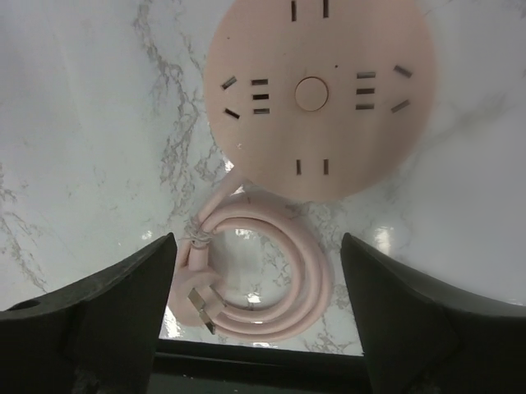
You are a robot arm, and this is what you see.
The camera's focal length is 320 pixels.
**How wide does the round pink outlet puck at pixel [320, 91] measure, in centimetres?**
1.4 cm

